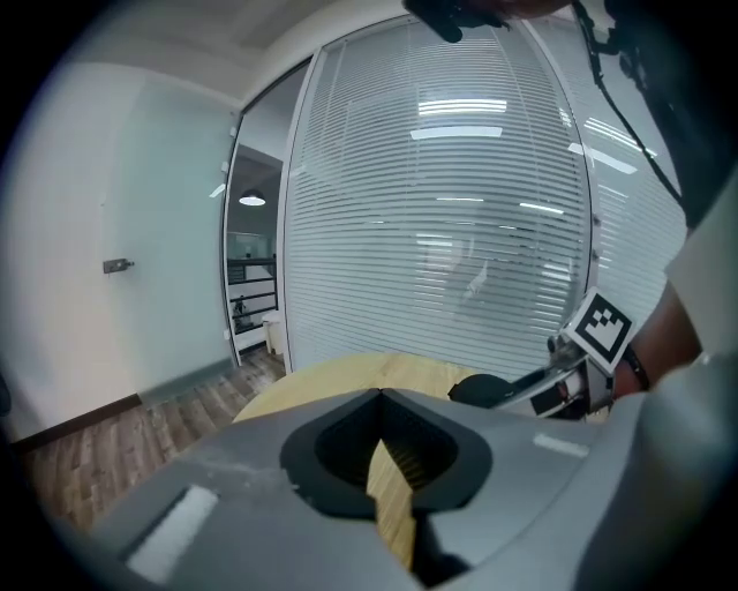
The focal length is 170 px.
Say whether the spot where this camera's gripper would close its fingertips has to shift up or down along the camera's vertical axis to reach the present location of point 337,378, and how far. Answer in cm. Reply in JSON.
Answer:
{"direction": "down", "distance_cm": 15.0}

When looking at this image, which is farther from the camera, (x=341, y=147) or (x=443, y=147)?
(x=341, y=147)

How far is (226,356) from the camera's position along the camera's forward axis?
4.301ft

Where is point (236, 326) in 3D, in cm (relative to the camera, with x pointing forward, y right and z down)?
(169.2, -154.4, 34.0)

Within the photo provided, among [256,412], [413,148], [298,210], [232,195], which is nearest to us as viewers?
[256,412]

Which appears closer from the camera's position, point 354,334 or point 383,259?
point 383,259

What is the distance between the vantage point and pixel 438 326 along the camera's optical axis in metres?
0.517

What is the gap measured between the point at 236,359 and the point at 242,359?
0.141 meters

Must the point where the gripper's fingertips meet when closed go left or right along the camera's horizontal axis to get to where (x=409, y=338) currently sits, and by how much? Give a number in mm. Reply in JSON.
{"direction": "right", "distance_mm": 119}

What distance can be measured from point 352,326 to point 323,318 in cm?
13.9

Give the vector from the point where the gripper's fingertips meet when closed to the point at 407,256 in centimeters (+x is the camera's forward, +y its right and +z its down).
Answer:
(42.0, 10.4, -17.7)

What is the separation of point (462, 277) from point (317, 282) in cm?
53.3

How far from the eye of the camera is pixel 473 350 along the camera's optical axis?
0.479 m

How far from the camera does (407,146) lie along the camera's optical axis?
0.465 meters

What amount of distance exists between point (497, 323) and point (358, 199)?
0.608 metres

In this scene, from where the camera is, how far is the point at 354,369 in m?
0.441

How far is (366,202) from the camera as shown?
55.8cm

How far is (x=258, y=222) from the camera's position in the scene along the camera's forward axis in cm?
211.7

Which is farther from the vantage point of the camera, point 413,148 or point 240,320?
point 240,320

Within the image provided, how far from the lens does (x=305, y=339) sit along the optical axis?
773 mm

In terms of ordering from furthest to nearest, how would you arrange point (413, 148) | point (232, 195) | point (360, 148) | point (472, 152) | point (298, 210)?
point (232, 195)
point (298, 210)
point (360, 148)
point (413, 148)
point (472, 152)

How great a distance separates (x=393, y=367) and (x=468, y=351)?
0.794 feet

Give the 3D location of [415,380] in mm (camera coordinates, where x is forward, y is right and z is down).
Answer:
(402, 109, 209)

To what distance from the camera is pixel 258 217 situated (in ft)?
6.888

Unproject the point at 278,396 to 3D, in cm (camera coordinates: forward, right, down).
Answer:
(32.1, -20.2, 21.7)

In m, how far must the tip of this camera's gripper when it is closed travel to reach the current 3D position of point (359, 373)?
0.353

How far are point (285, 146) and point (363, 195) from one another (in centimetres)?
211.1
